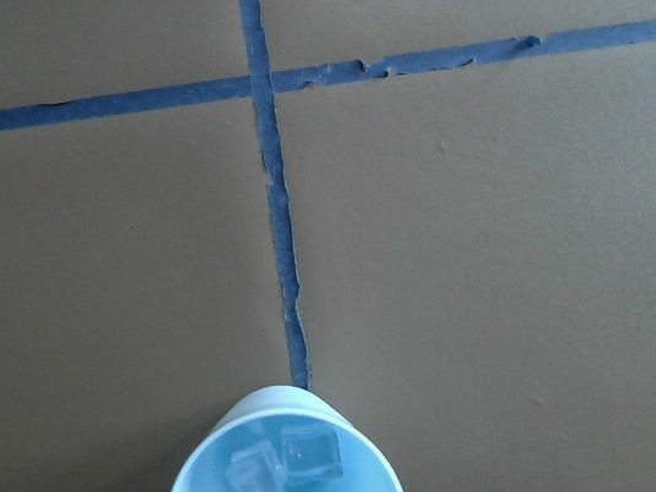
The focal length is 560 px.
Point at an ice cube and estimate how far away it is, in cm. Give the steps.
Pixel: (255, 471)
Edge pixels: (233, 489), (282, 468)
Span in the image = sqrt((282 - 233)^2 + (489 - 468)^2) = 53 px
Real span: about 2.4 cm
Distance = focal length * real span / span in the image = 560 * 2.4 / 53 = 25.4 cm
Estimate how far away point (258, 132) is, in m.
0.263
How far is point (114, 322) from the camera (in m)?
0.262
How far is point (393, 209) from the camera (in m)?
0.263
